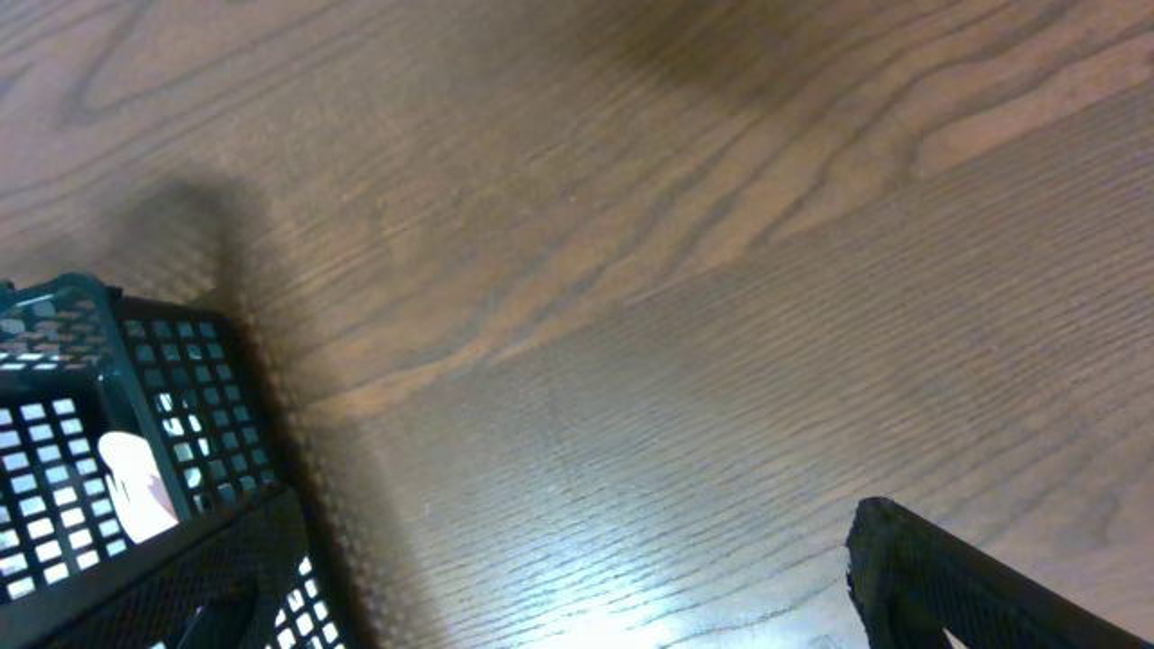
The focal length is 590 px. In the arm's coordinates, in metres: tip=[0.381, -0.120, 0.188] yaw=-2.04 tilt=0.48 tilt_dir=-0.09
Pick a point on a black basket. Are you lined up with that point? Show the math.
Black basket: at (118, 361)
Spot straight below the gripper: (648, 398)
Offset right in the image ≈ -0.221 m
Offset up in the image ≈ 0.019 m
Image right, in the arm's axes = (cos(yaw), sin(yaw)) = (cos(-2.04), sin(-2.04)) = (-0.452, -0.892)
Image up, in the arm's axes = (-sin(yaw), cos(yaw)) = (0.892, -0.452)
Move = offset right * image right + offset up * image up = -0.221 * (-0.452, -0.892) + 0.019 * (0.892, -0.452) = (0.117, 0.189) m
Target = tip + move = (0.381, -0.120) + (0.117, 0.189) = (0.498, 0.069) m
Distance to move = sqrt(0.117^2 + 0.189^2) = 0.222 m
Lined up (within 0.02 m)? 0.222 >= 0.02, so no
